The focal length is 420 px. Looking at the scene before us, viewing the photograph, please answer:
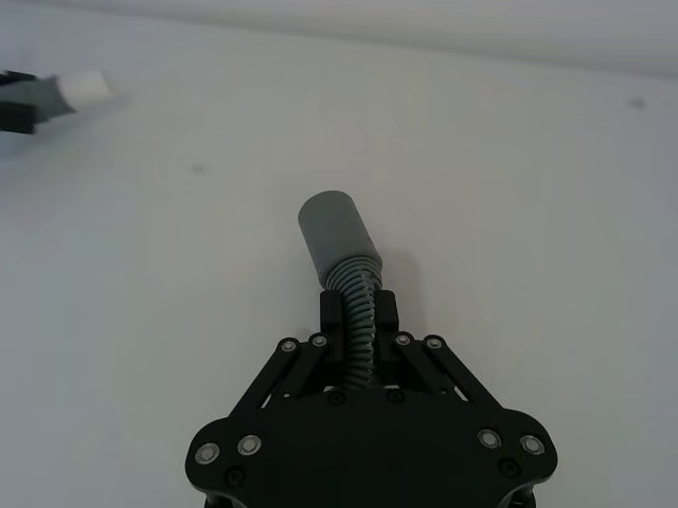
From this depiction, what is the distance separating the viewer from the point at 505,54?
32.4 centimetres

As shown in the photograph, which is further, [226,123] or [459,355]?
[226,123]

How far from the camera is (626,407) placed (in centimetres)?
17.3

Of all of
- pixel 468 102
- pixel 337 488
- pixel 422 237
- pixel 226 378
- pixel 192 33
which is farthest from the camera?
pixel 192 33

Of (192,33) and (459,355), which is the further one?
(192,33)

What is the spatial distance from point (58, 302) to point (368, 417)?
0.20m

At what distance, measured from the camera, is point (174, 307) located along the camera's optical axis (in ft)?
0.70

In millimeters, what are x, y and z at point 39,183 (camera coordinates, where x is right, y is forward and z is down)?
(-208, 284, -49)

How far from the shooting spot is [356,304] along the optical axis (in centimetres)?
17.1

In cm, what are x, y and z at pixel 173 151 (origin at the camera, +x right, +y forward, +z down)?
(-11.7, 28.9, -7.1)

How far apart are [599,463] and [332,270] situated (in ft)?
0.43

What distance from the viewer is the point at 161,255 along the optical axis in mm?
235

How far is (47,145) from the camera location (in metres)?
0.30

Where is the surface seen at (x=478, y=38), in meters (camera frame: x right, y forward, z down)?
(0.108, 0.324, -0.170)

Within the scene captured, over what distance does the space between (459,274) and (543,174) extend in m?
0.09

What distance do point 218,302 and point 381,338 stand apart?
3.75 inches

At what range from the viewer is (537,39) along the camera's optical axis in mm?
310

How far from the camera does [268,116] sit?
0.989 feet

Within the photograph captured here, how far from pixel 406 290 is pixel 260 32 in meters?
0.30

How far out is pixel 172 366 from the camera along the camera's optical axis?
7.66 inches

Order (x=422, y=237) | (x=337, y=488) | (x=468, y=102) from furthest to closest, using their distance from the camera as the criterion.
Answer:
(x=468, y=102) > (x=422, y=237) > (x=337, y=488)

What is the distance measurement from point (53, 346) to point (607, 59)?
0.40m

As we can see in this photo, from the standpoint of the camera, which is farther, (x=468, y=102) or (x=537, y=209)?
(x=468, y=102)
